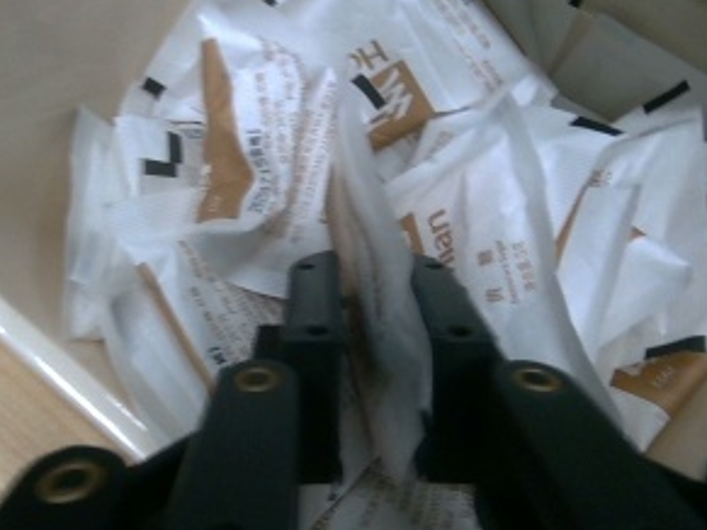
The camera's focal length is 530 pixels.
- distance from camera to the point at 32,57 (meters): 0.092
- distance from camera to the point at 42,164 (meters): 0.107
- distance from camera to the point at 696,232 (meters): 0.100
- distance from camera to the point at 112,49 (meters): 0.107
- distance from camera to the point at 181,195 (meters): 0.090
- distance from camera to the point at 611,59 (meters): 0.144
